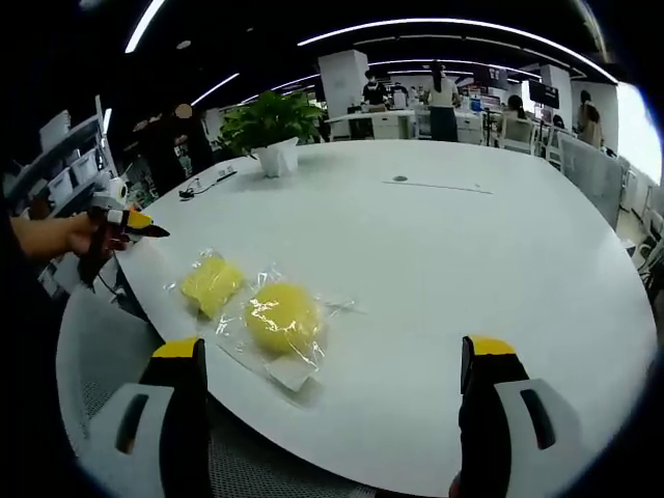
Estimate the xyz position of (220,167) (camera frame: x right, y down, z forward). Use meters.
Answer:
(-0.790, -0.538, 1.312)

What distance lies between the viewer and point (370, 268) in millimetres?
304

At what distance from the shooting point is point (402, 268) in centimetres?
29.2

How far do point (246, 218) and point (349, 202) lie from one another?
0.260 metres

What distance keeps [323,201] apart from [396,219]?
0.621 feet

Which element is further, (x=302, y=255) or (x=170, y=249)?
(x=170, y=249)

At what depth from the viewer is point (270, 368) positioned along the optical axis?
7.71 inches

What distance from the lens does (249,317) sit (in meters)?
0.223

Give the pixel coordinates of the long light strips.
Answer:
(457, 21)

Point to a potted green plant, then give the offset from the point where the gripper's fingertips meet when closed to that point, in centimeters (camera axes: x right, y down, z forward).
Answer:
(272, 127), offset (-21.3, -44.2, 49.7)

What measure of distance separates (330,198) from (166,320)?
43.8cm

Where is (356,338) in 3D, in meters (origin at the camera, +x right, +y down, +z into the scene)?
(0.024, 0.102, 0.220)

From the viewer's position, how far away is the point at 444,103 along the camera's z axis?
6.278 feet

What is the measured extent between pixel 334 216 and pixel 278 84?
6330mm

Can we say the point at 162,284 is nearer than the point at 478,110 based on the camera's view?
Yes

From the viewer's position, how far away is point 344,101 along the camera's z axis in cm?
461.5

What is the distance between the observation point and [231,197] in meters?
0.689

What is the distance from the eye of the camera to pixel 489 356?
2.62 inches

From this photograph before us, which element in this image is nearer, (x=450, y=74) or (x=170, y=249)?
(x=170, y=249)
